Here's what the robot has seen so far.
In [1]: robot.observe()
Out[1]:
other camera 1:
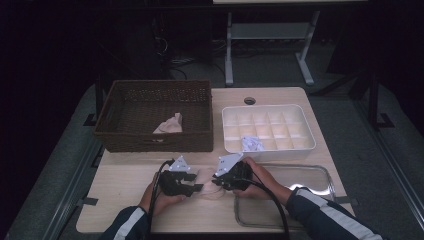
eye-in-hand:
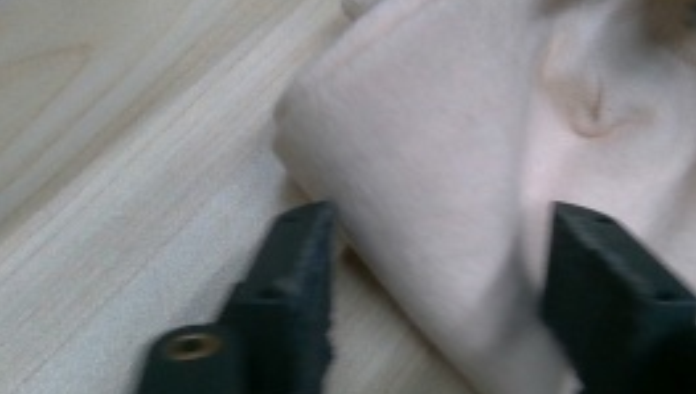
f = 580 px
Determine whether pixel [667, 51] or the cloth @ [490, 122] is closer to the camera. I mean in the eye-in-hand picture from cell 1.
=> The cloth @ [490, 122].
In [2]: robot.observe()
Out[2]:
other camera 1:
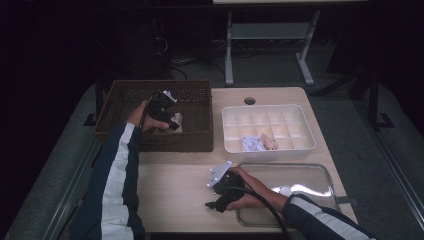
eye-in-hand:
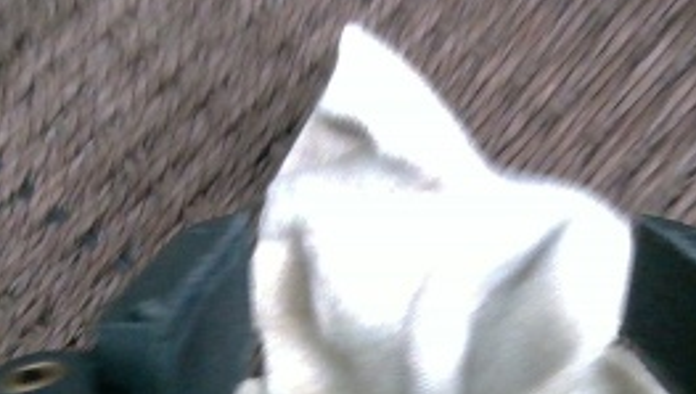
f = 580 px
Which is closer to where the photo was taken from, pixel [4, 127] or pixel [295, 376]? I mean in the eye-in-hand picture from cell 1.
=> Pixel [295, 376].
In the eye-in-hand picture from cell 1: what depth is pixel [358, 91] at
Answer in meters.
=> 0.091 m.
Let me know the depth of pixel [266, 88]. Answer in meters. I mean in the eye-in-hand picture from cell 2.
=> 0.159 m.
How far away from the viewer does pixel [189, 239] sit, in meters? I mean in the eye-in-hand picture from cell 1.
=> 0.117 m.
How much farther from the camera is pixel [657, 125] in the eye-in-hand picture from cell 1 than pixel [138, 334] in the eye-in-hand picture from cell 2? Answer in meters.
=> 0.045 m.
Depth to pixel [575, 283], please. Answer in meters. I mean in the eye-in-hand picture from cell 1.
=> 0.079 m.
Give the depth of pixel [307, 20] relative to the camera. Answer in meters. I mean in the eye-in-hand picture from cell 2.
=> 0.161 m.
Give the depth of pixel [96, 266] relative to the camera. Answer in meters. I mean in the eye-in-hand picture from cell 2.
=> 0.157 m.
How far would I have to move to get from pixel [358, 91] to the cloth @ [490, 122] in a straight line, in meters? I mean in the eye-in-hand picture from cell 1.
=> 0.025 m.
